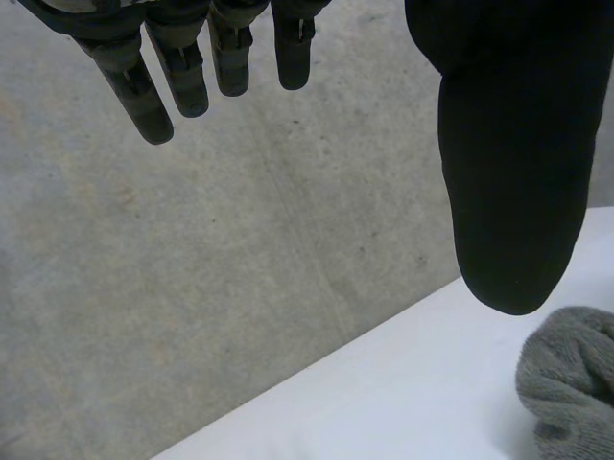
The photo places the spot at column 201, row 324 at a depth of 64.9 centimetres.
By my estimate, the spot at column 331, row 396 is 57.5 centimetres from the camera.
The camera is separated from the spot at column 130, row 172 by 61.7 centimetres.
From the spot at column 130, row 172 to the spot at column 88, row 195 it is 7.4 centimetres.
In the real scene, the spot at column 331, row 396 and the spot at column 66, row 207 are separated by 50.8 centimetres, point to point.
